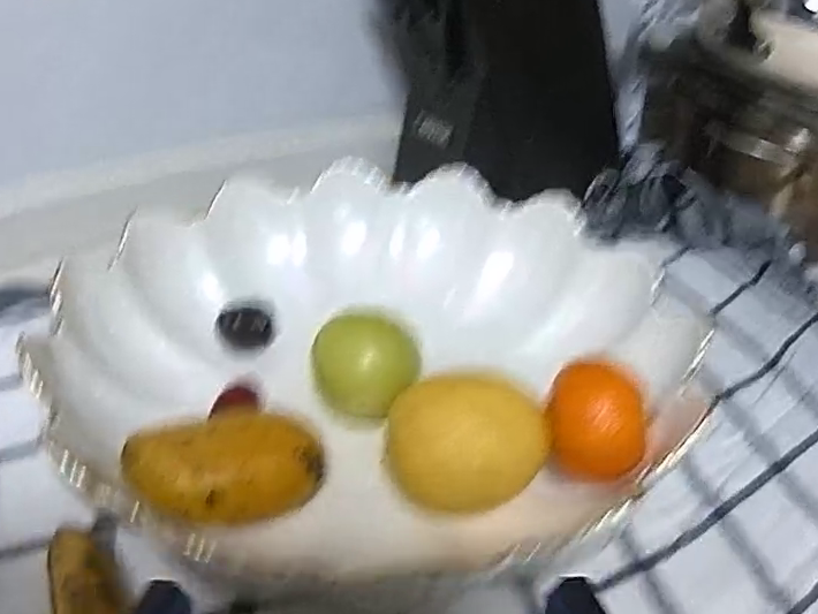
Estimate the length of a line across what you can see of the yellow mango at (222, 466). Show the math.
True span ≈ 4.2 cm
Opposite edges: (211, 417), (237, 526)
Span in pixels = √((237 - 211)² + (526 - 417)²) = 112 px
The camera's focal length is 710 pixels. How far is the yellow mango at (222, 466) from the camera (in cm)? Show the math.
Depth = focal length · true span / span in pixels = 710 · 4.2 / 112 = 26.6 cm
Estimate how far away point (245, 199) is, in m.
0.38
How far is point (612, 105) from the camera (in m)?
0.47
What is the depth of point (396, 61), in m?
0.51
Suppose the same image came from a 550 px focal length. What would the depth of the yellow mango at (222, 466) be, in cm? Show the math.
Depth = focal length · true span / span in pixels = 550 · 4.2 / 112 = 20.6 cm
